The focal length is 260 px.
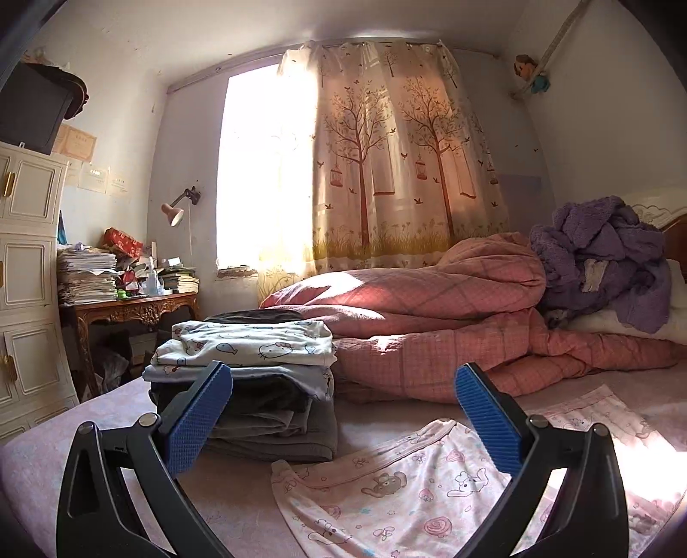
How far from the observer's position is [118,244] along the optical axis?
112.4 cm

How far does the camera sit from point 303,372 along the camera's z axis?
0.35m

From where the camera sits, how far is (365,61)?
134.9cm

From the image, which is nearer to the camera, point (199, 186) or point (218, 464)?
point (218, 464)

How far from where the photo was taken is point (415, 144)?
127.2 cm

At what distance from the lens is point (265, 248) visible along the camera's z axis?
4.596 ft

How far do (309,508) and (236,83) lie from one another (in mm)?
2340

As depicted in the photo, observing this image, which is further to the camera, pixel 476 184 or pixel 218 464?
pixel 476 184

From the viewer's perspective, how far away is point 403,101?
125.7 cm

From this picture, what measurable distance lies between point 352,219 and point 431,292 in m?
0.98

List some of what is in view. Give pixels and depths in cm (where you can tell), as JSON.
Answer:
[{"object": "purple fleece blanket", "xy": [609, 262]}, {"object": "cluttered desk", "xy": [128, 300], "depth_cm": 90.7}, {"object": "bunched pink quilt", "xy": [429, 326], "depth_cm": 53.2}]

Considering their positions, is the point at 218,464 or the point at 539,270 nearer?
the point at 218,464

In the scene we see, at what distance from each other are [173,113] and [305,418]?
7.957 ft

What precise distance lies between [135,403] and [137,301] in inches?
29.28

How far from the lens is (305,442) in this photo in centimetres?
31.6

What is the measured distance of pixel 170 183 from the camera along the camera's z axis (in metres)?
1.52

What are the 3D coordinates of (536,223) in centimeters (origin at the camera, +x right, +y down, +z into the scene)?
(125.3, -41.1, 133.4)

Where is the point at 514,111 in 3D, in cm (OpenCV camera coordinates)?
(127.2, -129.5, 130.7)
